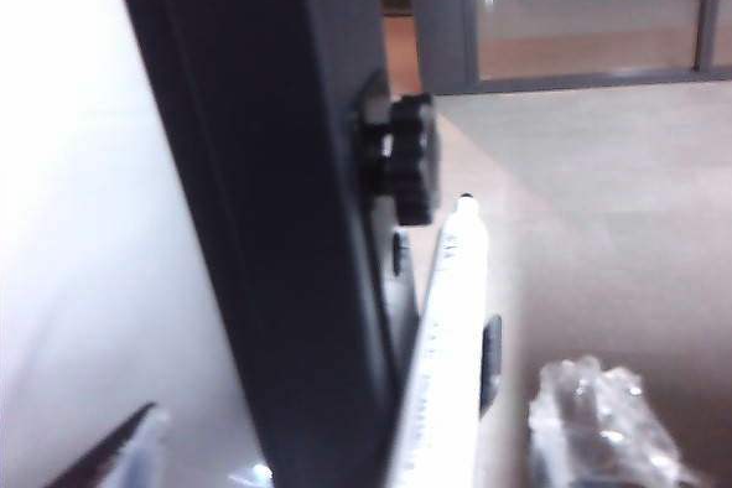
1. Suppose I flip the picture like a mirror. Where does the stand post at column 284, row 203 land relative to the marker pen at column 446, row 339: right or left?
Right
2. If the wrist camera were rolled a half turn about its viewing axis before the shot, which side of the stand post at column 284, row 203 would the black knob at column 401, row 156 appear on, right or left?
Left
